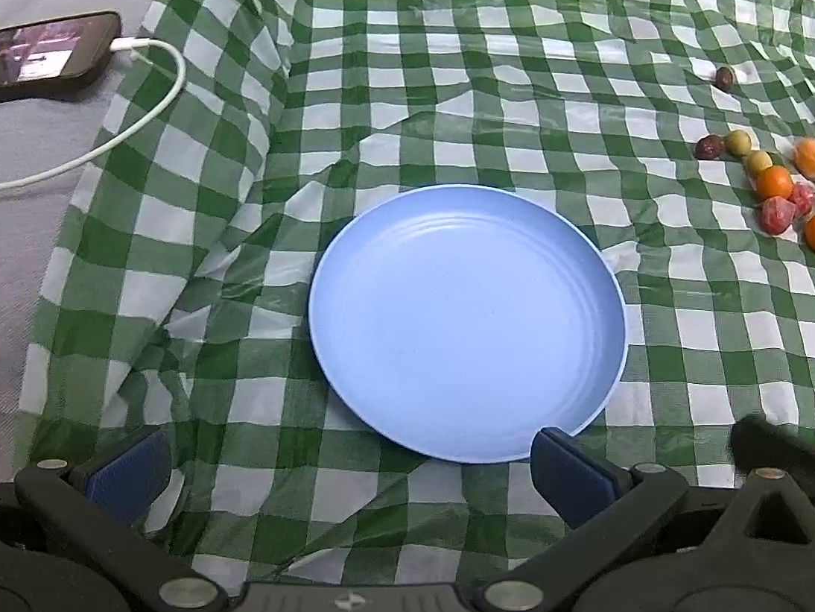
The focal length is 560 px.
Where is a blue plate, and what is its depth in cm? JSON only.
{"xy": [468, 322], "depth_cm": 34.7}
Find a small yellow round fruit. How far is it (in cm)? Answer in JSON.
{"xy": [758, 161], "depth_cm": 40.2}
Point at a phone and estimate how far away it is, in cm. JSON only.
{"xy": [42, 60], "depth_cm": 26.9}
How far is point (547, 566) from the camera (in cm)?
6.4
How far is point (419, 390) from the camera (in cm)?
32.3
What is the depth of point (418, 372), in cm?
32.9
